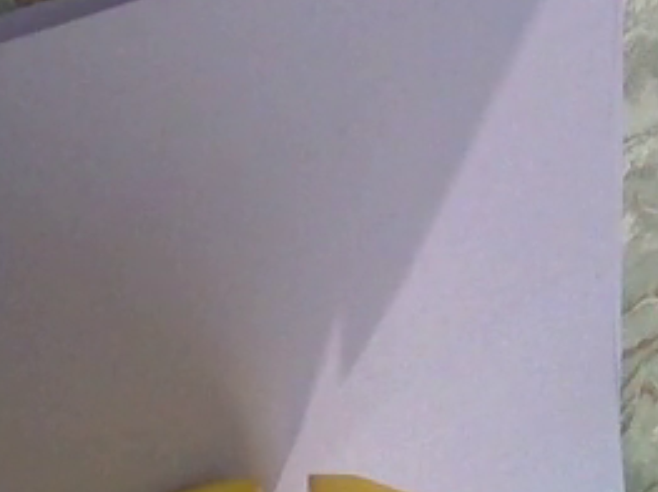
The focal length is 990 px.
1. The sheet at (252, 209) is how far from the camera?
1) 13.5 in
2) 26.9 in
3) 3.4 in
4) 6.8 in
3) 3.4 in
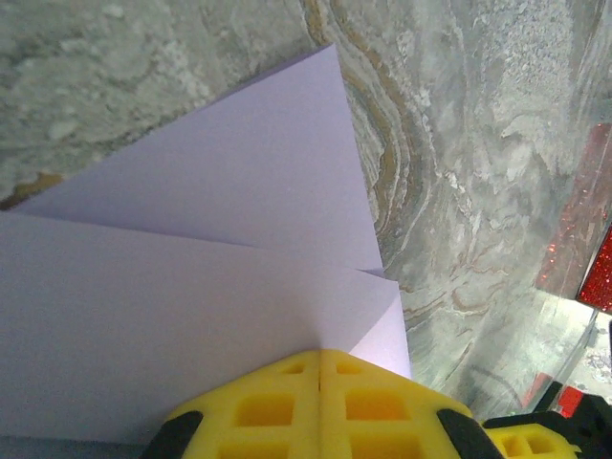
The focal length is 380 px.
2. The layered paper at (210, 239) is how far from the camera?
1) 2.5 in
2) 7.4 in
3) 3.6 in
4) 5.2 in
1) 2.5 in
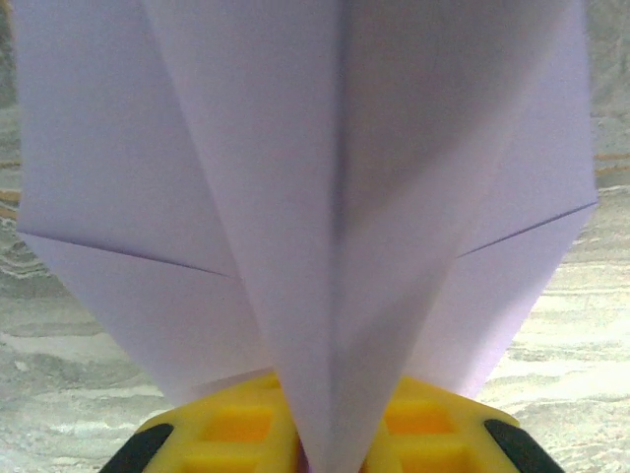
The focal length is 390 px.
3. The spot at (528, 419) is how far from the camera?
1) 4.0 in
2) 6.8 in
1) 4.0 in
